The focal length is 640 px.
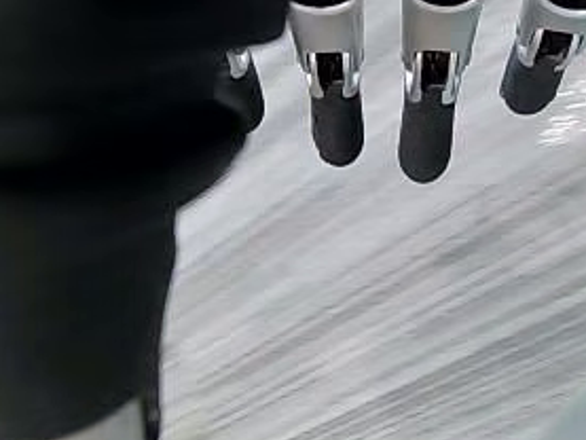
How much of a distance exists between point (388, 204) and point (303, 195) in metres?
0.12

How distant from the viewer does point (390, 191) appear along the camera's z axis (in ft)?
2.19

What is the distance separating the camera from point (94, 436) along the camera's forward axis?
0.223 feet

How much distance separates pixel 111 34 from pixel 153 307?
0.097 ft

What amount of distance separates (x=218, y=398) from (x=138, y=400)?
78.5cm

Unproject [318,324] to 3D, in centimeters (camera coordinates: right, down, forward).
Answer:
(3.0, 12.0, 72.7)

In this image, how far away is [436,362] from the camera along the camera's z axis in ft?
2.04

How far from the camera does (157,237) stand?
0.210 feet

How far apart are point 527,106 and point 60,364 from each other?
14.0 centimetres

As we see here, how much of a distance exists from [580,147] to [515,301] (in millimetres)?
154

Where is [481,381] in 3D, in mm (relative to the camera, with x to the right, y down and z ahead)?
(179, 156, 592)

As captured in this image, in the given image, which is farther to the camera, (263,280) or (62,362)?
(263,280)

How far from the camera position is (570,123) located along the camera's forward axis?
54.4cm

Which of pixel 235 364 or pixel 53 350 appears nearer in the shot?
pixel 53 350

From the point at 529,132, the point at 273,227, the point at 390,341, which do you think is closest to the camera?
the point at 529,132

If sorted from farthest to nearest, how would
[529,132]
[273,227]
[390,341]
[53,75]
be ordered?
1. [273,227]
2. [390,341]
3. [529,132]
4. [53,75]

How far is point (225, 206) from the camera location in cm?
83.8

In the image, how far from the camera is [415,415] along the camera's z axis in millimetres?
638

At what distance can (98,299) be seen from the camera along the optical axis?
62 mm

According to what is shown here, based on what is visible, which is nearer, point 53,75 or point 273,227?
point 53,75

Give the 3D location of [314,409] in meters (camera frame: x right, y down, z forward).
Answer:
(0.025, 0.214, 0.725)

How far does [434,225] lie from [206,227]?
342 mm

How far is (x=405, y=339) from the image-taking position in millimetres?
649
